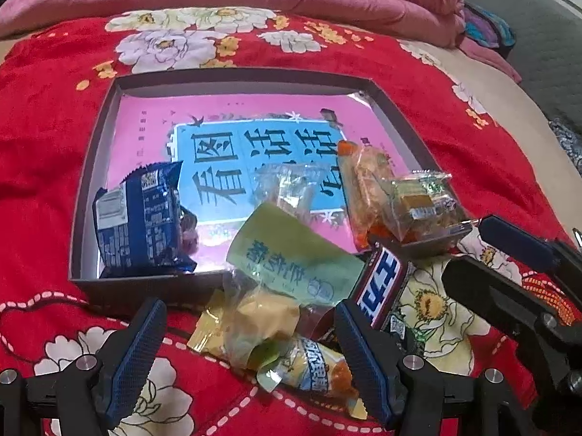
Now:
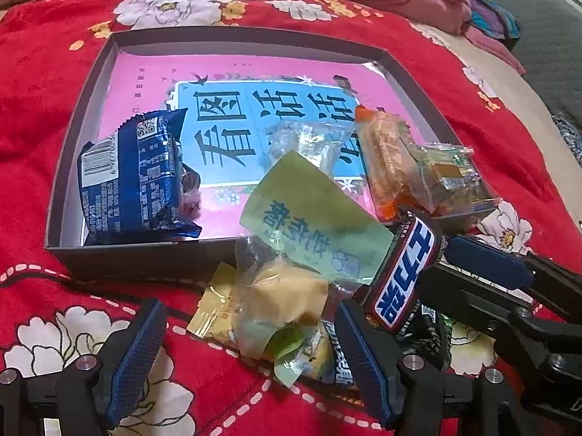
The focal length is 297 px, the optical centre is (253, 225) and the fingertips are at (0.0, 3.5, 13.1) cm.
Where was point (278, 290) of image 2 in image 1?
[257, 313]
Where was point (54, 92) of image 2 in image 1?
[65, 134]
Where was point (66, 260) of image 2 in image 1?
[85, 288]
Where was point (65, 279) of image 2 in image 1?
[84, 304]
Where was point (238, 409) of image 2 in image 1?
[230, 411]
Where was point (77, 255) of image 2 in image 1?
[95, 285]
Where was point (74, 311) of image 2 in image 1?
[94, 330]
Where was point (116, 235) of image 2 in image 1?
[128, 269]
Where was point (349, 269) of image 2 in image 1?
[323, 294]
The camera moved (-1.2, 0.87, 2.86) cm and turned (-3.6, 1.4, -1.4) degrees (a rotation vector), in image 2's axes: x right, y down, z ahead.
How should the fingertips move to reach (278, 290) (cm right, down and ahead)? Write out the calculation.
Same point in image 1: (257, 313)
Lens distortion: small
Without the rotation = (257, 313) rotated by (3.6, -1.4, 1.4) degrees = (248, 293)
Disparity in x = 248 - 278 = -30 px
Pixels from centre = 248 - 253 = -5 px
Depth = (focal length * move right - pixels from centre * move ahead) / disparity = (297 * (-1.2) - (-5) * 2.86) / (-30) = (-356.4 - (-14.3)) / (-30) = -342.1 / (-30) = 11.4 cm
Right of the camera = (x - centre x) * depth / focal length = (278 - 253) * 11.4 / 297 = 1.0 cm
Down from the camera = (y - centre y) * depth / focal length = (290 - 225) * 11.4 / 297 = 2.5 cm
Offset = (right, down, depth) - fingertips = (1.0, 2.5, 11.4) - (0.0, 3.5, 13.1) = (1.0, -1.0, -1.7) cm
Between the fingers? maybe
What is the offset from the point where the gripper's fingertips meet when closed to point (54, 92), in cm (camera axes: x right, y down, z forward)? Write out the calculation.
Same point in image 1: (65, 134)
Lens distortion: too large to triangulate
Estimated depth: about 19.5 cm
Right of the camera: about -17.2 cm
Down from the camera: about -11.5 cm
Offset = (right, down, depth) - fingertips = (-17.2, -11.5, 19.5) - (0.0, 3.5, 13.1) = (-17.2, -15.0, 6.4) cm
Between the fingers? no
